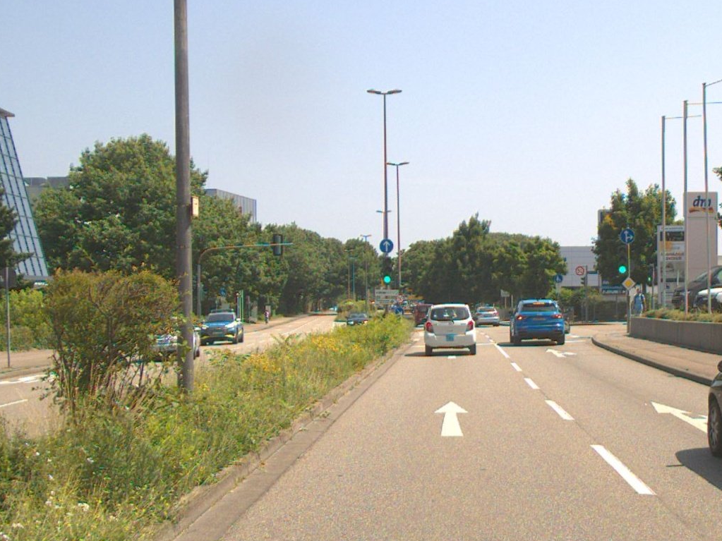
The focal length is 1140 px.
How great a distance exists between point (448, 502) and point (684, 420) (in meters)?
7.13

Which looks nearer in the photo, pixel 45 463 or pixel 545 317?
pixel 45 463

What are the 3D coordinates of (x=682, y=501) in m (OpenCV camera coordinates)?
(2.56, 1.76, 8.86)

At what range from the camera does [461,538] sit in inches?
299

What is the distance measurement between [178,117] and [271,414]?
3110 millimetres

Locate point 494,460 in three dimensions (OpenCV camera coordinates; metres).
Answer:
(1.34, 1.82, 11.31)

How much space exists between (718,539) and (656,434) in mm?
6016

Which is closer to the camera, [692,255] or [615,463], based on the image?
[615,463]

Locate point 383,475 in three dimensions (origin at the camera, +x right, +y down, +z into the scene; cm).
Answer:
(21, 178, 1035)

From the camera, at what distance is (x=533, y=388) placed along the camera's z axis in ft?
69.4

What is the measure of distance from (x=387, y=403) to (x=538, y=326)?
2264 centimetres

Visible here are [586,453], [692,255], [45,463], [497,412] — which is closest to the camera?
[45,463]

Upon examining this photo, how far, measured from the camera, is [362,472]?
10.5 m

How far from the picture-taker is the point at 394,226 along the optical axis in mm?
48919

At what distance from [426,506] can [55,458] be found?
9.23 feet

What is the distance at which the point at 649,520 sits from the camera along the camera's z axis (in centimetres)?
806

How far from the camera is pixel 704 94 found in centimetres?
3442

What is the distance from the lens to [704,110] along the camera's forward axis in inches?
1354

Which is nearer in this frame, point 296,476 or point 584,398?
point 296,476

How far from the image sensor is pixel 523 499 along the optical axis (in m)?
9.02

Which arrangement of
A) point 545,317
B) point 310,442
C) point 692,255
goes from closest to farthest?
point 310,442
point 545,317
point 692,255

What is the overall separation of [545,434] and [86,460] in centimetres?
714

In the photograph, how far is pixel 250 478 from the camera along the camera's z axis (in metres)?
10.3
